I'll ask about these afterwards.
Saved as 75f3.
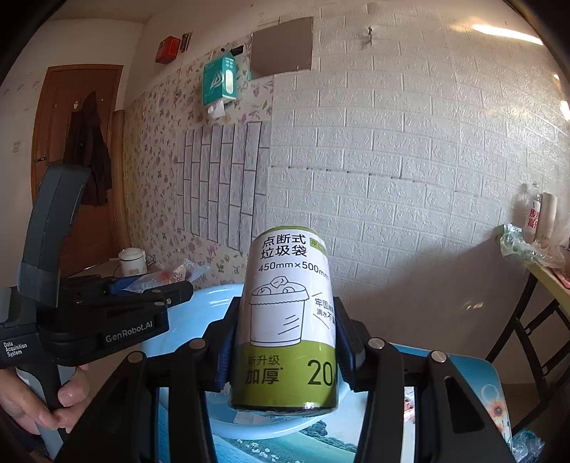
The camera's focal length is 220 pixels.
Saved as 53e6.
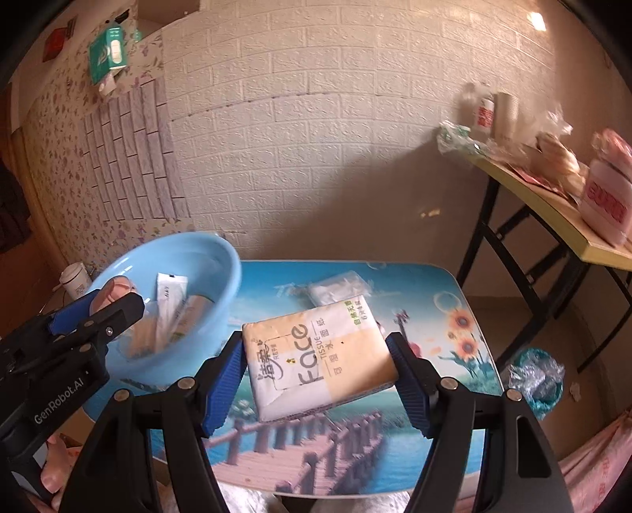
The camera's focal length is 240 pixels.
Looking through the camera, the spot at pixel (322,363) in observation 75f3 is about seven centimetres away.
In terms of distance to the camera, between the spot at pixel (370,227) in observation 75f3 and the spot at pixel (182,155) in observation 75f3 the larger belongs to the spot at pixel (182,155) in observation 75f3.
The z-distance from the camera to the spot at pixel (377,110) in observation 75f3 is fifty-eight centimetres.
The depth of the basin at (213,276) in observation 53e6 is thirty-four centimetres.
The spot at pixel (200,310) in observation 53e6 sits twenty-eight centimetres from the camera.
